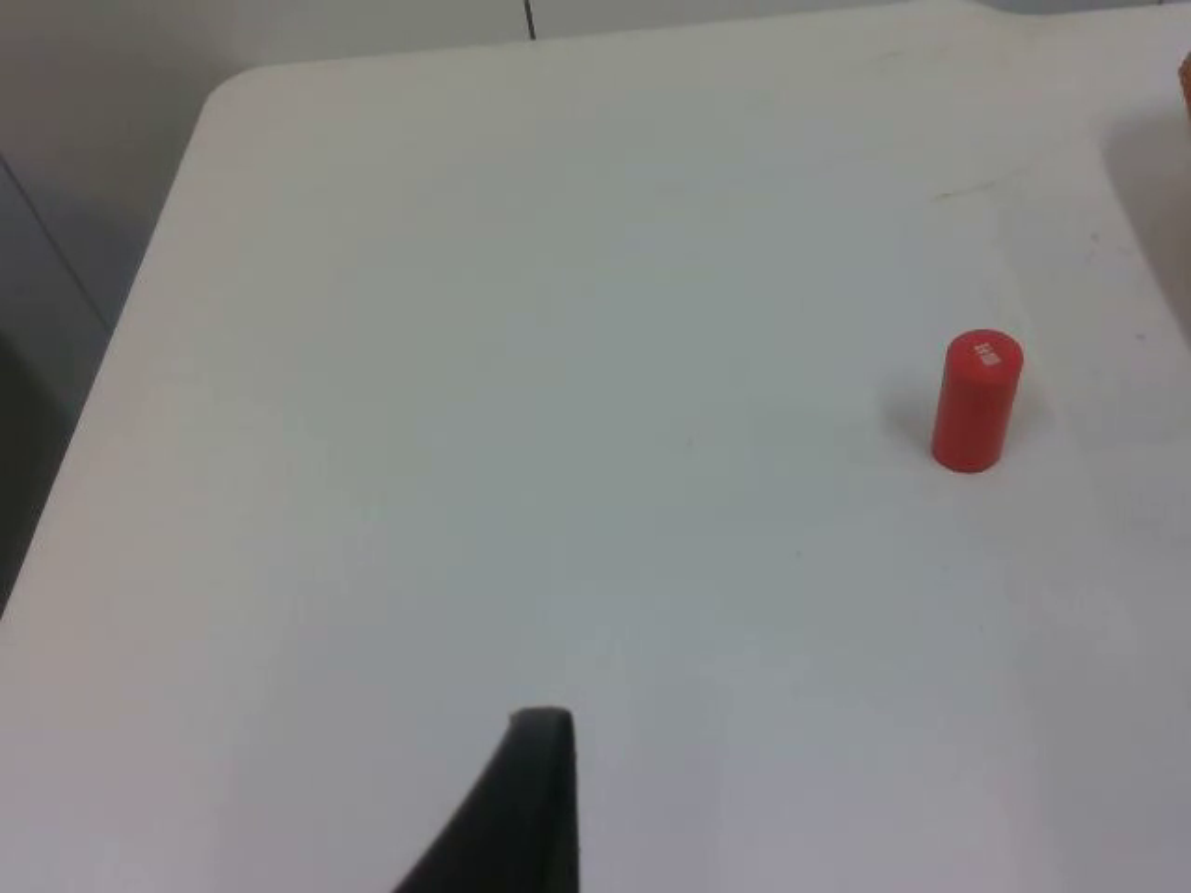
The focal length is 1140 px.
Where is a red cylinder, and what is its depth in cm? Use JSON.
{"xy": [981, 371], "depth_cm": 44.5}
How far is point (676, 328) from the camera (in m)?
0.56
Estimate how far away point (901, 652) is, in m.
0.43
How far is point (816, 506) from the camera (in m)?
0.48
